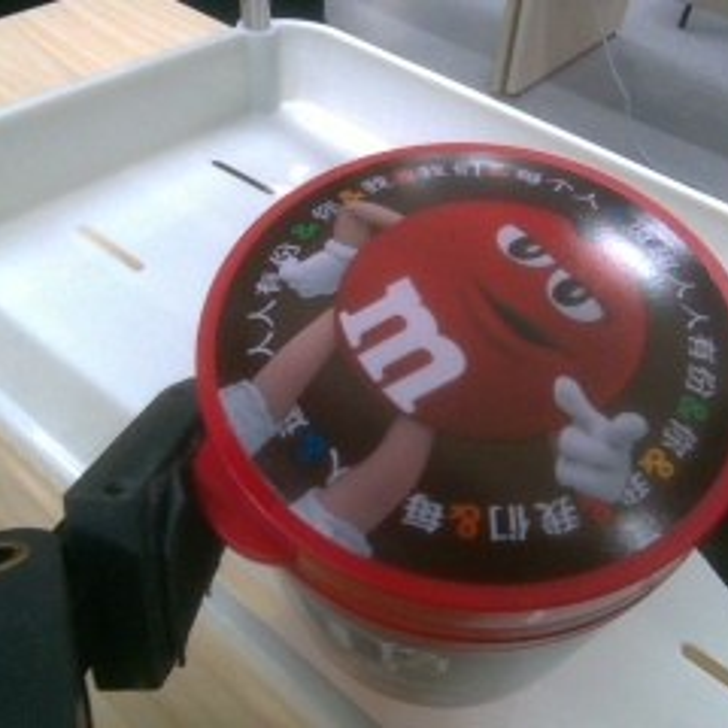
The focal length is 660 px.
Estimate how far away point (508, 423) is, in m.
0.07
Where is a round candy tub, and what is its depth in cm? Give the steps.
Location: (480, 350)
Opposite edges: (282, 197), (649, 589)
Apparent size = √((649 − 282)² + (589 − 197)²) = 537 px
True size ≈ 6.4 cm
Depth = focal length × true size ÷ apparent size = 660 × 6.4 ÷ 537 = 7.9 cm
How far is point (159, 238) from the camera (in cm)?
23.8
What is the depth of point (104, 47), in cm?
41.6
